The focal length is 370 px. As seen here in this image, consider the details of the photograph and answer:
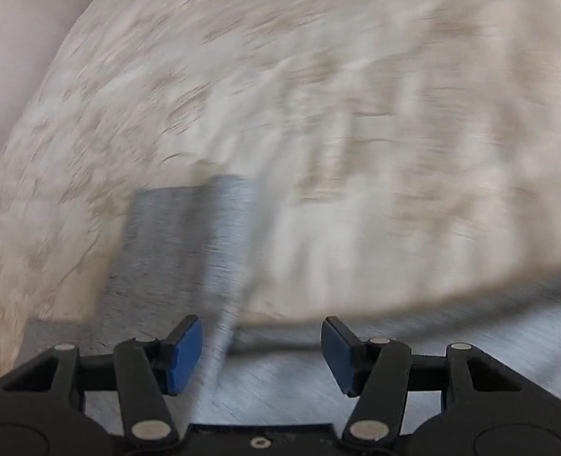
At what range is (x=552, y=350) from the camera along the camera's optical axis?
0.538 ft

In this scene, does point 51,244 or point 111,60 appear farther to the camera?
point 111,60

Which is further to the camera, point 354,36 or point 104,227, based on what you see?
point 104,227

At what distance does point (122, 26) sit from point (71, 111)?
22.1 centimetres

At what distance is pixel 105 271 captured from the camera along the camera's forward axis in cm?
37.6

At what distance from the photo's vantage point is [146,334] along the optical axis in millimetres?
294

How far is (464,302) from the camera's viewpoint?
205 mm

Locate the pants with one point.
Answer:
(501, 354)

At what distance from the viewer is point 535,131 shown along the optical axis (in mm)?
220

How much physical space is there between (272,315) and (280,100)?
202 mm

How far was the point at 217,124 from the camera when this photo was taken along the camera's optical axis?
1.231 feet

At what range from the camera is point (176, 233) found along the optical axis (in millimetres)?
320

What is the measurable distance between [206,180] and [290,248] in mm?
123

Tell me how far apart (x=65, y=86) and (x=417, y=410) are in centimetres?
82.5

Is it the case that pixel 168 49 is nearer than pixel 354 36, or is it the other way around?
pixel 354 36

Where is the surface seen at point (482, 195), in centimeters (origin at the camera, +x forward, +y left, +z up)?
(22.7, -13.7, 2.3)

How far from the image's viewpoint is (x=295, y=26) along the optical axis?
1.246 feet

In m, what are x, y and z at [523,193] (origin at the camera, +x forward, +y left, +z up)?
(0.213, -0.164, 0.025)
